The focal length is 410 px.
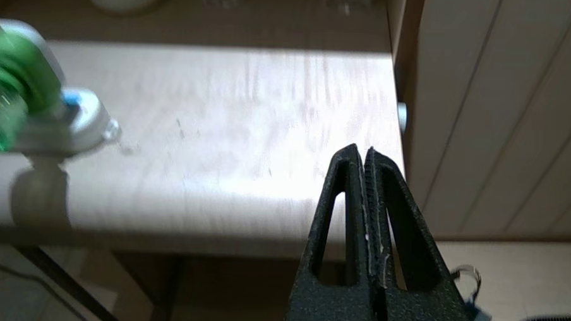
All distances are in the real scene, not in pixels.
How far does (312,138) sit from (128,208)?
0.16 m

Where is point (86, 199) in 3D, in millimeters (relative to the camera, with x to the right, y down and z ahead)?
(-159, 32, 340)

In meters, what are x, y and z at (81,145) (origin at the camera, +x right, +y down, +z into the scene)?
(-0.176, -0.012, 0.369)

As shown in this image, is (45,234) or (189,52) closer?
(45,234)

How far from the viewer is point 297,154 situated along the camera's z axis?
1.179 ft

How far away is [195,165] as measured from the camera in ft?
1.17

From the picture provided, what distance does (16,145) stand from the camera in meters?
0.37

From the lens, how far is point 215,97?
411mm

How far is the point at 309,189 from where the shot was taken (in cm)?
33.3

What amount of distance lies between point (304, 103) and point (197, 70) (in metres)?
0.12

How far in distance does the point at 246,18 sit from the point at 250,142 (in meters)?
0.20

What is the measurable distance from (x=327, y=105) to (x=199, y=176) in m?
0.14

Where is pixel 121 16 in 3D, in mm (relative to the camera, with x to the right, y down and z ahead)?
(-192, -170, 504)

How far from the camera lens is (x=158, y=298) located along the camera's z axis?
987 mm

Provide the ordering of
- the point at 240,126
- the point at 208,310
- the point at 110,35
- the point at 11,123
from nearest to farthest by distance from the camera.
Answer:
the point at 11,123
the point at 240,126
the point at 110,35
the point at 208,310

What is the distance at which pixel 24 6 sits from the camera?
1.726 ft

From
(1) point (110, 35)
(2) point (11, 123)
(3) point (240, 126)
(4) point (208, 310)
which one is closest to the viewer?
(2) point (11, 123)

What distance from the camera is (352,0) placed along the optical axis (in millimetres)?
491

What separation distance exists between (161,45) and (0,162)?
0.19 metres

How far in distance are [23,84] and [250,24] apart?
9.75 inches

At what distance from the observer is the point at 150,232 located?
33.5cm

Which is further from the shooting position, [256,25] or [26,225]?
[256,25]

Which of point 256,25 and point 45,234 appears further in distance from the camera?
point 256,25
